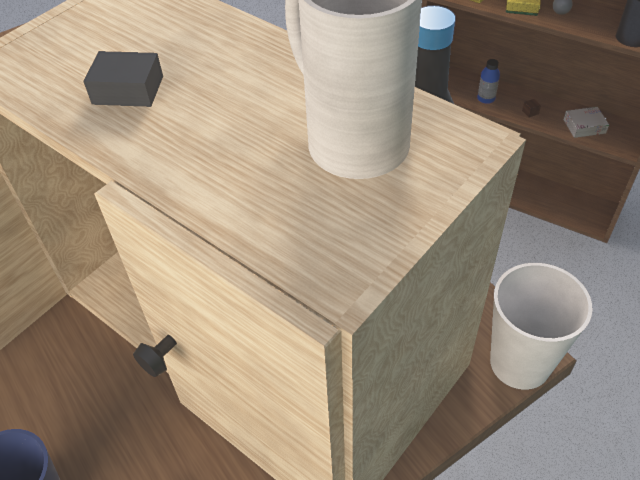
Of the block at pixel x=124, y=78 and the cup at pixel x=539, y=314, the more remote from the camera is the cup.
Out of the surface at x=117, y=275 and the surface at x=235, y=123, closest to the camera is the surface at x=235, y=123.
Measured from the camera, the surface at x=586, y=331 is 175.7 centimetres away.
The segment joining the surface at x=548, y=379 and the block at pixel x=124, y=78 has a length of 45.5 centimetres.
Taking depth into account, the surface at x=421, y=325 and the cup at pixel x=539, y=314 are 23.3 centimetres apart.
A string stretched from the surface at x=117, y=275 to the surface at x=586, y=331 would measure 136.5 centimetres.
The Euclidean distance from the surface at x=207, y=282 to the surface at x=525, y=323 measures 36.9 centimetres.
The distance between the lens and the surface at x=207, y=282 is 40.2 centimetres.
